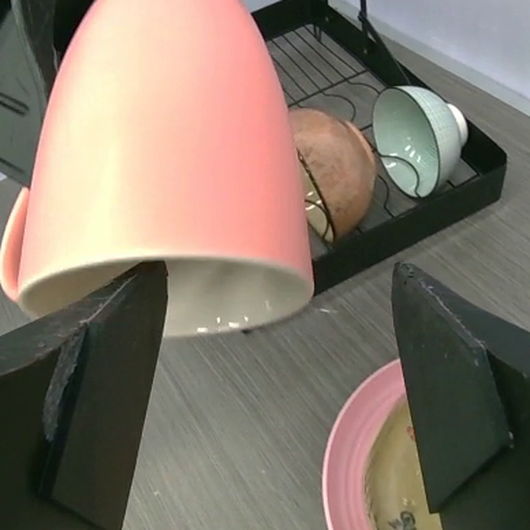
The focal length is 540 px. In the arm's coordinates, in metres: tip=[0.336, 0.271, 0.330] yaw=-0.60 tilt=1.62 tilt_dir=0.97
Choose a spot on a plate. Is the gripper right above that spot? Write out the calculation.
Plate: pixel (373, 485)
Spot straight below the gripper: (276, 276)
Error right in the image ≈ 0.019 m
Error up in the image ≈ 0.023 m, after correcting for the viewing angle (in raw pixels, the point is below the landing spot)
Image right, in the arm's axes = (cos(yaw), sin(yaw)) = (cos(-0.60), sin(-0.60)) = (0.825, -0.565)
Image up, in the arm's axes = (-sin(yaw), cos(yaw)) = (0.565, 0.825)
Move = error right · image right + error up · image up = 0.019 · (0.825, -0.565) + 0.023 · (0.565, 0.825) = (0.029, 0.008) m
New position = tip + move = (0.336, 0.271) + (0.029, 0.008) = (0.365, 0.279) m
Distance to move = √(0.029² + 0.008²) = 0.030 m
Lined up (within 0.02 m)? 0.030 ≥ 0.02, so no
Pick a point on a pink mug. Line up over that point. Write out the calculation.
Pink mug: pixel (167, 161)
Spot straight below the gripper: (276, 276)
Error right in the image ≈ -0.021 m
Error up in the image ≈ 0.010 m
Image right, in the arm's axes = (cos(yaw), sin(yaw)) = (cos(-0.60), sin(-0.60)) = (0.825, -0.565)
Image up, in the arm's axes = (-sin(yaw), cos(yaw)) = (0.565, 0.825)
Move = error right · image right + error up · image up = -0.021 · (0.825, -0.565) + 0.010 · (0.565, 0.825) = (-0.012, 0.020) m
New position = tip + move = (0.336, 0.271) + (-0.012, 0.020) = (0.324, 0.291) m
Distance to move = √((-0.012)² + 0.020²) = 0.023 m
Already lined up (within 0.02 m)? 0.023 ≥ 0.02, so no
